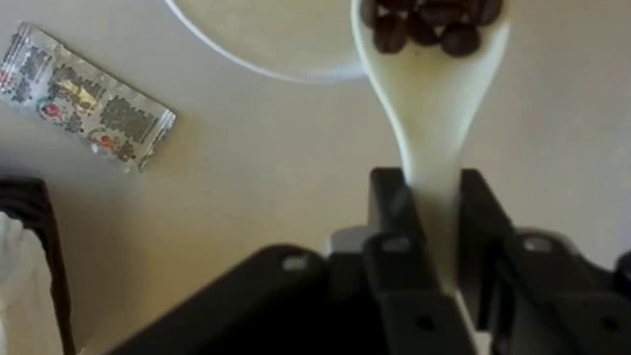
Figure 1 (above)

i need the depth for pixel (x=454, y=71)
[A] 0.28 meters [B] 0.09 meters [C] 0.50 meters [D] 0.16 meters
D
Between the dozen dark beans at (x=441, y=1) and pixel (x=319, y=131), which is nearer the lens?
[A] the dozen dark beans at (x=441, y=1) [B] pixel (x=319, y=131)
A
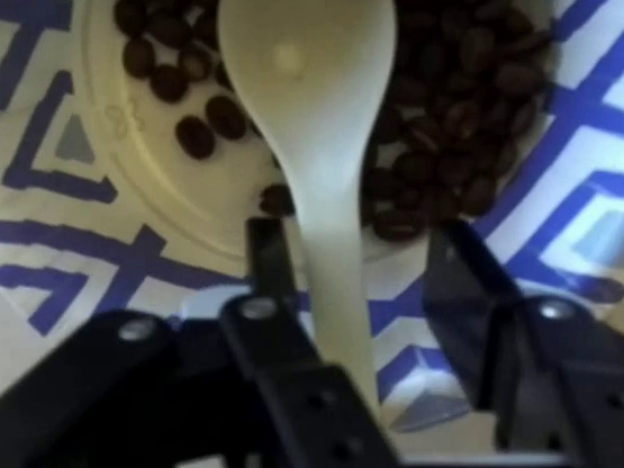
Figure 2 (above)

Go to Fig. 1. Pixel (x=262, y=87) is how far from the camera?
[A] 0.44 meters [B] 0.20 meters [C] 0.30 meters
C
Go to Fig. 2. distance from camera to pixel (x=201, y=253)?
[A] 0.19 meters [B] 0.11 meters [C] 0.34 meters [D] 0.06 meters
A
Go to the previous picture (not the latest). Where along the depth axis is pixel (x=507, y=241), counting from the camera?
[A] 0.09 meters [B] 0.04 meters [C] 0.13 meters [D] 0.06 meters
C
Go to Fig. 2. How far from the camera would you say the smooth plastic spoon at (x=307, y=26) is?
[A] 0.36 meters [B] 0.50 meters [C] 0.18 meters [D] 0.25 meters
C
